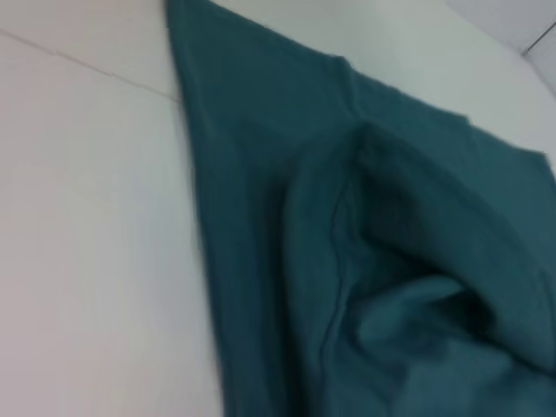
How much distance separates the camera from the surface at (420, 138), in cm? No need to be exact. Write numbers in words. Fifty-three centimetres.
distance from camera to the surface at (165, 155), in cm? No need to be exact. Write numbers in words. Thirty centimetres.
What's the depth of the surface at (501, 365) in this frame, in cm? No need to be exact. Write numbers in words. Thirty-six centimetres.
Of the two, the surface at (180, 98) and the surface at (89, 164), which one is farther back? The surface at (180, 98).
